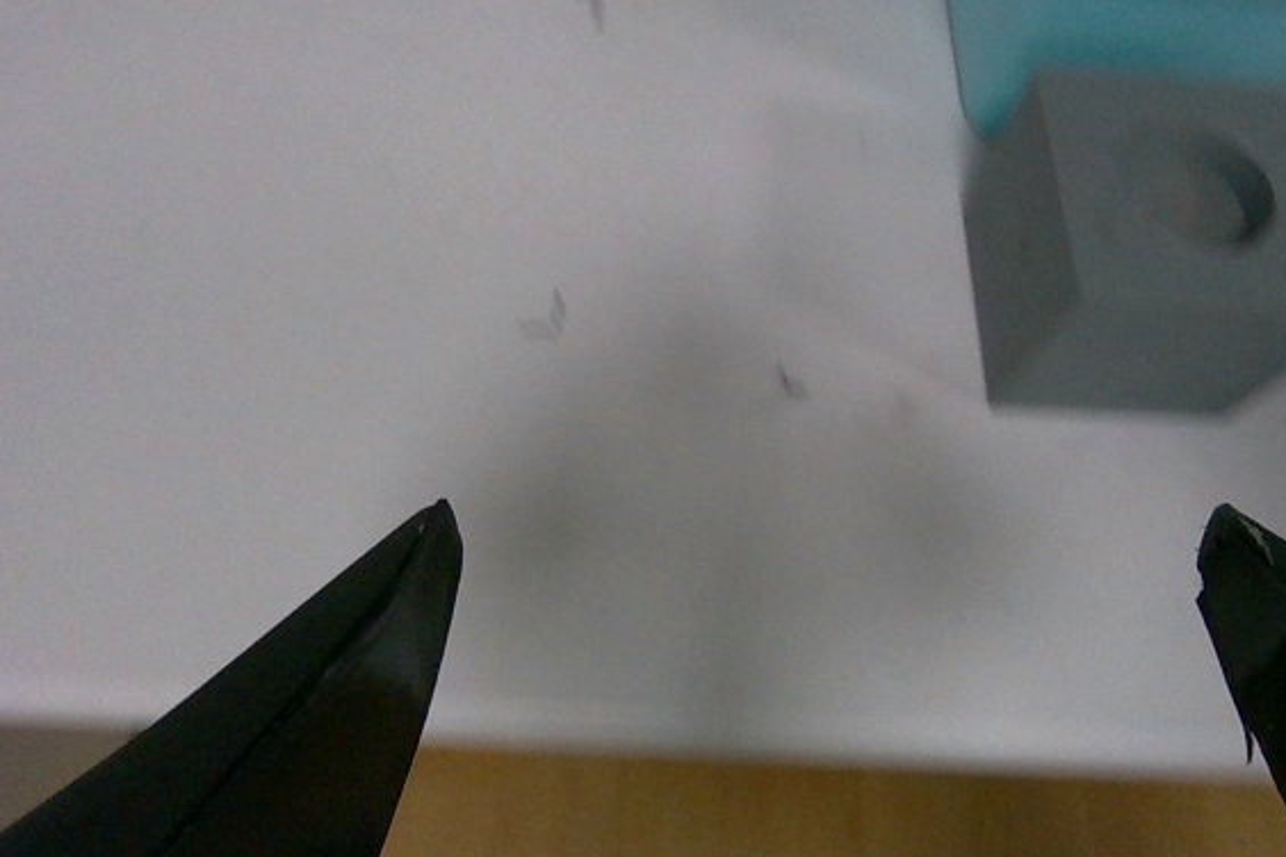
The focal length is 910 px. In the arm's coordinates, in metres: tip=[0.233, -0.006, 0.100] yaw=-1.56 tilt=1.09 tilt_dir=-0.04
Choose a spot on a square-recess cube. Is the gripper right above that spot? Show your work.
Square-recess cube: at (1164, 258)
Spot straight below the gripper: (685, 753)
Offset right in the picture ≈ 0.130 m
Offset up in the picture ≈ 0.124 m
Picture right, in the arm's axes = (cos(yaw), sin(yaw)) = (cos(-1.56), sin(-1.56)) = (0.011, -1.000)
Picture up, in the arm's axes = (-sin(yaw), cos(yaw)) = (1.000, 0.011)
Move = offset right × picture right + offset up × picture up = 0.130 × (0.011, -1.000) + 0.124 × (1.000, 0.011) = (0.125, -0.129) m
Goal = tip + move = (0.233, -0.006) + (0.125, -0.129) = (0.358, -0.135) m
Length of the move = √(0.125² + (-0.129)²) = 0.180 m
Lined up (within 0.02 m)? 0.180 ≥ 0.02, so no
